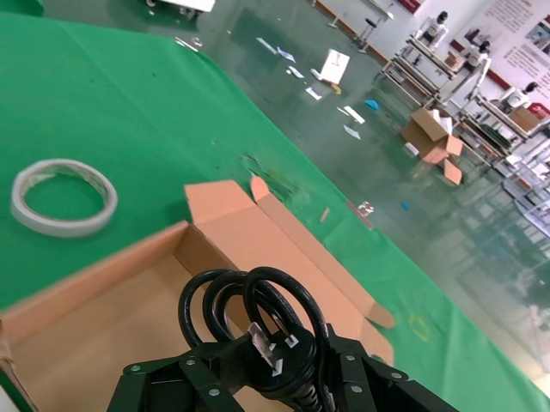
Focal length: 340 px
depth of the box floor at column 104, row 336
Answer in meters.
Approximately 0.279 m
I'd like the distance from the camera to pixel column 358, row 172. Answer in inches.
Approximately 110.7 in
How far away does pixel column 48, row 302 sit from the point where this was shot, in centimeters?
Approximately 23.5 cm
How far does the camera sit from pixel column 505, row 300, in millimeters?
Approximately 2878 mm
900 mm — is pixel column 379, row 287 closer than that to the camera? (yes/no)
Yes
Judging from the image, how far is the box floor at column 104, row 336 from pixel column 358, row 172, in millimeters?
Approximately 2694 mm
